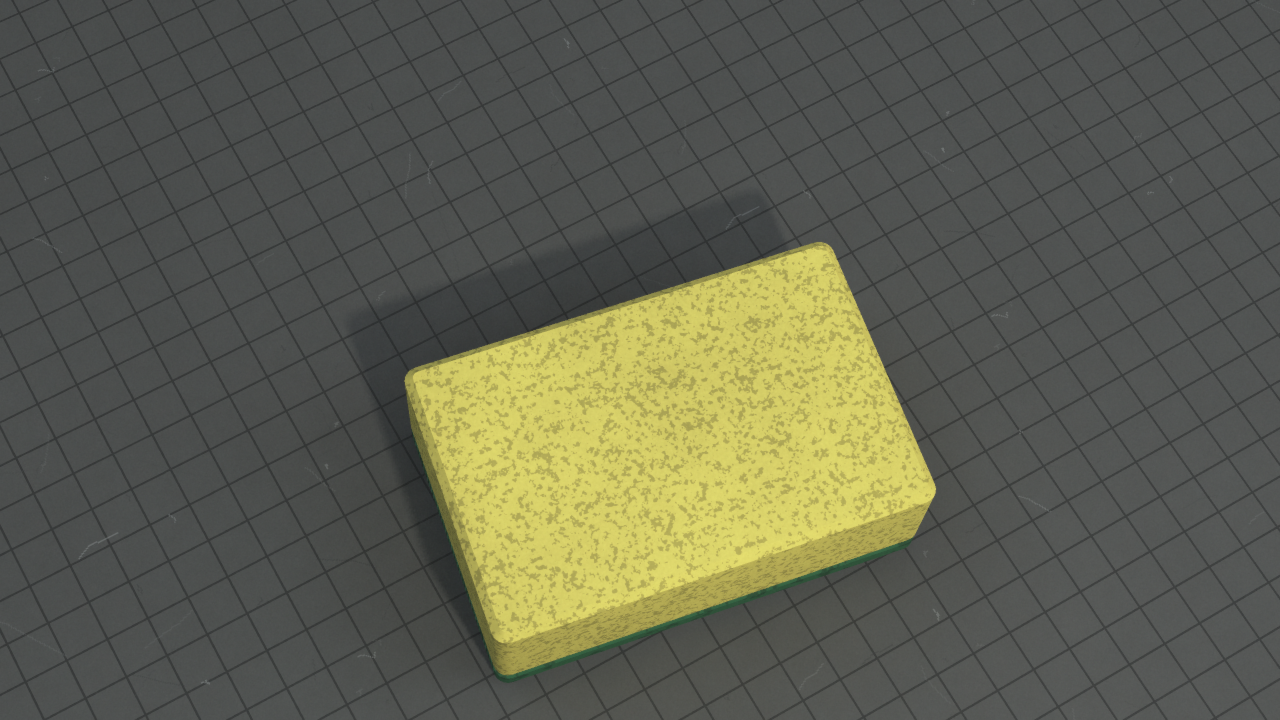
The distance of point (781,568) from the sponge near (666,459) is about 4 cm.
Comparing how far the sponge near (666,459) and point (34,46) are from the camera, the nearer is the sponge near (666,459).
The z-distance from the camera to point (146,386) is 55 cm.
